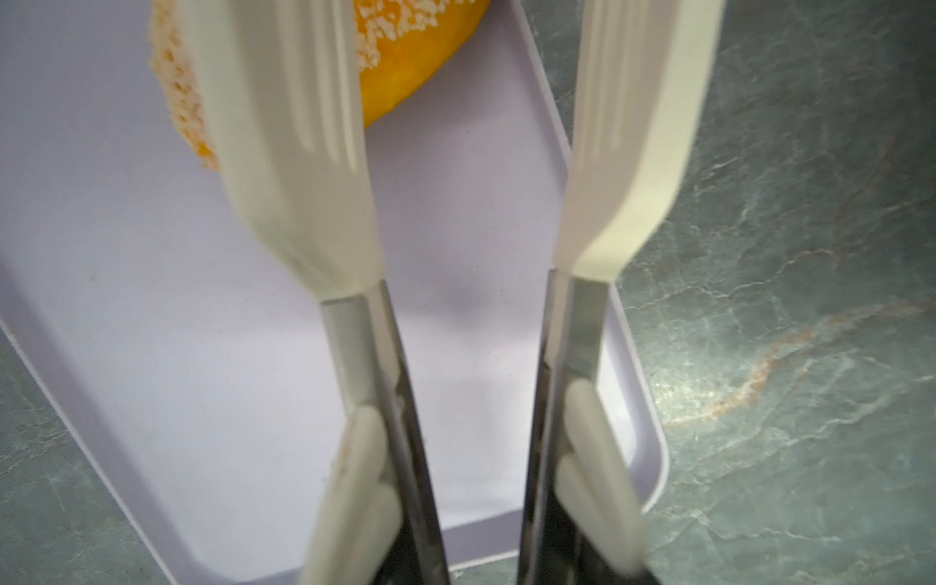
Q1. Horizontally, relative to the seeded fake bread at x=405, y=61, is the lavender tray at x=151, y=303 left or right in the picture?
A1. left

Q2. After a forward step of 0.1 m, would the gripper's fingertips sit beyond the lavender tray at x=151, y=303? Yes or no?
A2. yes

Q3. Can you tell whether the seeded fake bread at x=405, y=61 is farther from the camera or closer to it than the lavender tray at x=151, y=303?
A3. closer

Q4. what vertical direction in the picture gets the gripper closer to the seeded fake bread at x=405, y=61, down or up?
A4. up

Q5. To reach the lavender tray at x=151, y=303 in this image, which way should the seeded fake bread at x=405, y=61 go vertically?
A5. down

